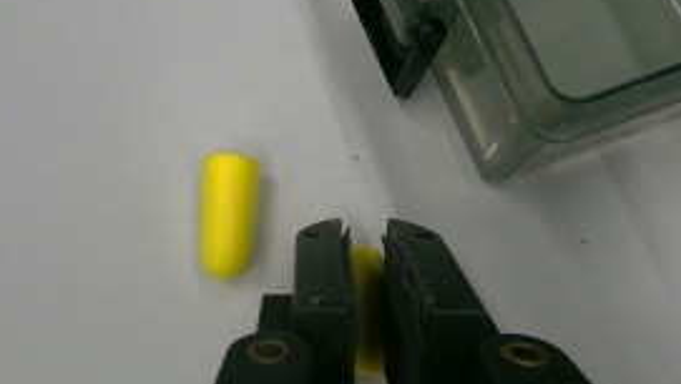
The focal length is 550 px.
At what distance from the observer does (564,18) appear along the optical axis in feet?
0.438

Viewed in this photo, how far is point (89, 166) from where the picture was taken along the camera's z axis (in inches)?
4.71

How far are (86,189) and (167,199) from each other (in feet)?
0.060

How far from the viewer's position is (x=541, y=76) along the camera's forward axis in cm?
8.3

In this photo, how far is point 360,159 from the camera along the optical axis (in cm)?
12.2

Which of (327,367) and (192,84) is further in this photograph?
(192,84)

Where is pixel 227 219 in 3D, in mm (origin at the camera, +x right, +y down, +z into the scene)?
(-22, 6, 107)

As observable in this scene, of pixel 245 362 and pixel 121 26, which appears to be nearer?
pixel 245 362

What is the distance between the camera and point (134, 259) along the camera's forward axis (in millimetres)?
114

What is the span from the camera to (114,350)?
0.356 ft

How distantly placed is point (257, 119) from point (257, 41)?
2.0cm

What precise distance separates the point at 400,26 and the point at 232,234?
0.168 ft

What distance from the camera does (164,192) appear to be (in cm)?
11.9

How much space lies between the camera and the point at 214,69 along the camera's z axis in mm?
128

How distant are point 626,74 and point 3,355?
0.150 meters

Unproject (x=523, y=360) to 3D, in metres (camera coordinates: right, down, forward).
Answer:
(0.022, 0.020, 0.065)

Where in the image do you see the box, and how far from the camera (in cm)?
(581,36), 13.2 cm
